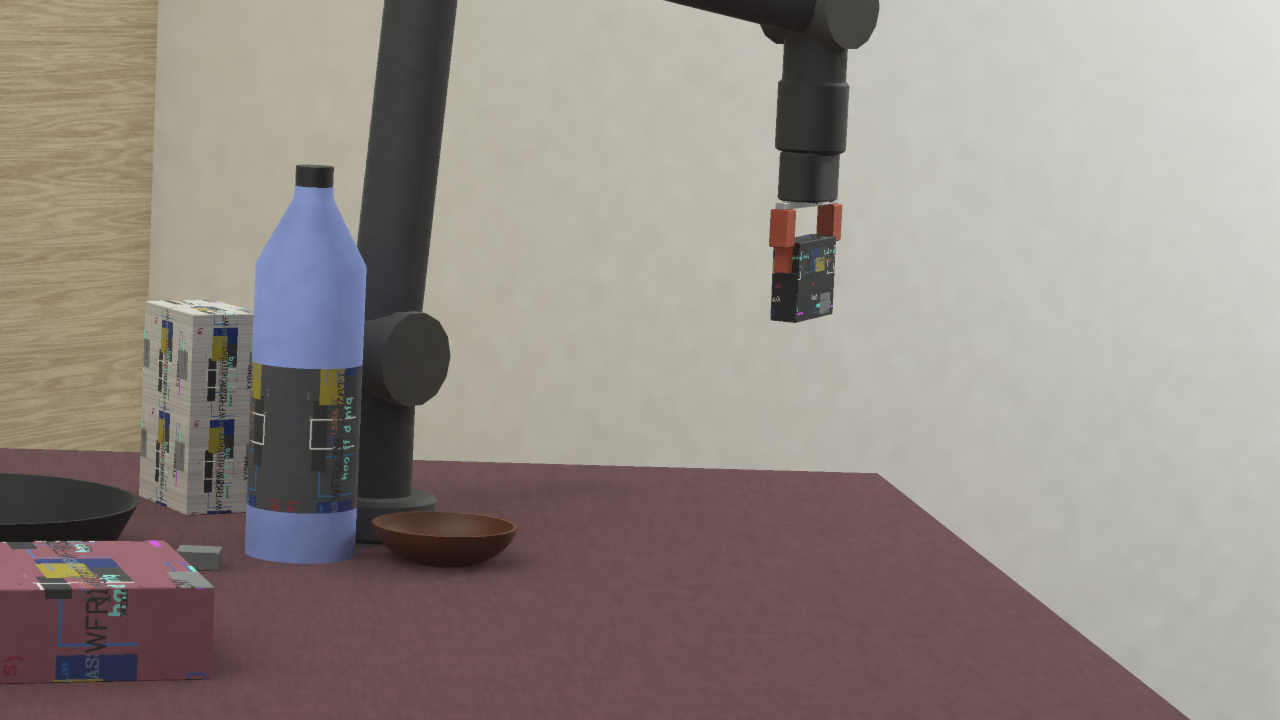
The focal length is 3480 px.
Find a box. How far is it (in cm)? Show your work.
Location: (805, 281)
Opposite edges: (801, 320), (805, 235)
Span in the image = √((805 - 801)² + (320 - 235)²) = 85 px
Physical span ≈ 8.0 cm
Distance from the camera = focal length × physical span / span in the image = 3480 × 8.0 / 85 = 327.5 cm
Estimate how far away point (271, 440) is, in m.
2.737
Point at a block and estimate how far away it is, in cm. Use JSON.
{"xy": [202, 556], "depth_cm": 269.1}
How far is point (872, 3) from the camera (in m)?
3.222
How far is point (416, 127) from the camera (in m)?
2.834
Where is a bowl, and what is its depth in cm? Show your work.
Location: (444, 537)
Opposite edges: (377, 536), (510, 542)
Span in the image = √((510 - 377)² + (542 - 536)²) = 133 px
Physical span ≈ 10.5 cm
Distance from the camera = focal length × physical span / span in the image = 3480 × 10.5 / 133 = 274.7 cm
